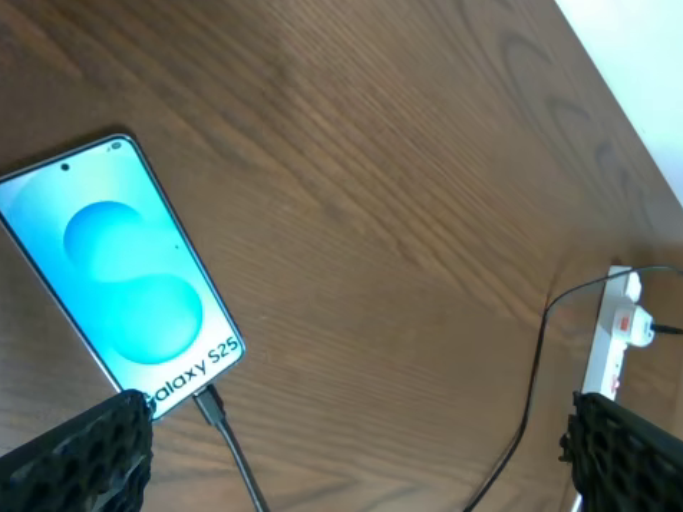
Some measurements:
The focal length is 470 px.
Would the gripper have to move left or right to meet the phone near 82,208? left
What forward advance puts the fingertips level with the phone near 82,208 (mm)? Leave out the unit. 143
